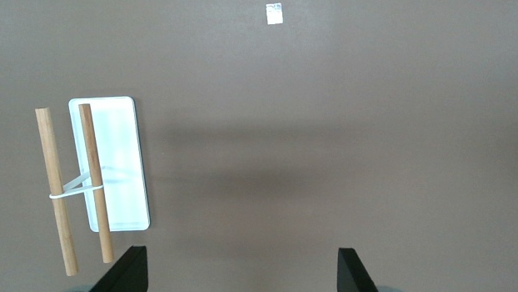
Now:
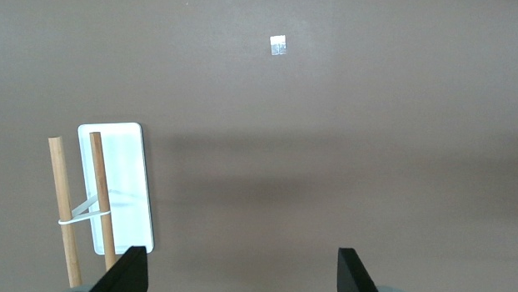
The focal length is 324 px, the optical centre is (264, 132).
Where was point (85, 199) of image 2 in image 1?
[78, 175]
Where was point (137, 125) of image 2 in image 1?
[130, 99]
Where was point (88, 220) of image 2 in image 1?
[81, 195]
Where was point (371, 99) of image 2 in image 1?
[371, 70]
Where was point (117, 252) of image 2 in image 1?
[111, 229]
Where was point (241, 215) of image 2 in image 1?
[238, 191]
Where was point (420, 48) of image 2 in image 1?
[422, 16]
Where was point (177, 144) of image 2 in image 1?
[171, 119]
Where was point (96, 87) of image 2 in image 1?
[85, 59]
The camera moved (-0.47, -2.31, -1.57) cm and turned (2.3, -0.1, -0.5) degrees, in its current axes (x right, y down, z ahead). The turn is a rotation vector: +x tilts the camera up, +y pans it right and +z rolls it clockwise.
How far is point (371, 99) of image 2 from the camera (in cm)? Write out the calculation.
Match in image 1: (371, 70)
Lens distortion: small
Without the rotation = (371, 70) rotated by (-2.3, 0.1, 0.5) degrees = (371, 84)
Disparity in y = 84 - 99 = -15 px
Pixels from centre = 84 - 132 = -48 px
Depth = (focal length * move down - pixels from centre * move ahead) / disparity = (324 * (-2.31) - (-48) * (-1.57)) / (-15) = (-748.44 - 75.36) / (-15) = -823.8 / (-15) = 54.9 cm
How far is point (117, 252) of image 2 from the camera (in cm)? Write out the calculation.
Match in image 1: (111, 229)
Lens distortion: small
Without the rotation = (111, 229) rotated by (-2.3, 0.1, 0.5) degrees = (109, 242)
Disparity in y = 242 - 252 = -10 px
Pixels from centre = 242 - 132 = 110 px
Depth = (focal length * move down - pixels from centre * move ahead) / disparity = (324 * (-2.31) - 110 * (-1.57)) / (-10) = (-748.44 - (-172.7)) / (-10) = -575.74 / (-10) = 57.6 cm
